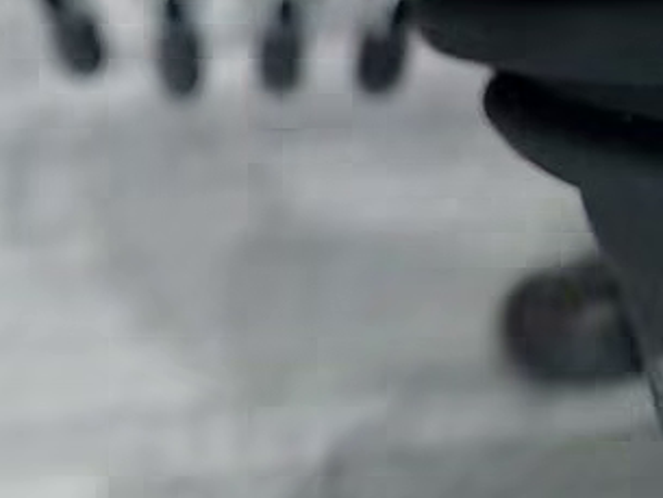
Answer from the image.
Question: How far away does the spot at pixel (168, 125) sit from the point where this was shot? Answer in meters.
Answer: around 0.403 meters

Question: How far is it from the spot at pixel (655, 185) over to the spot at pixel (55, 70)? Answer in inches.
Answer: around 15.5 inches

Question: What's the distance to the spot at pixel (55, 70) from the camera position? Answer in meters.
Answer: around 0.402 meters

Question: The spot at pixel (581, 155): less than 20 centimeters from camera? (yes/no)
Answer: yes

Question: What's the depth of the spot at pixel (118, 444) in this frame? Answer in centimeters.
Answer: around 37.0 centimeters

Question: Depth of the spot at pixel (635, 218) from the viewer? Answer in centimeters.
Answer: around 9.4 centimeters

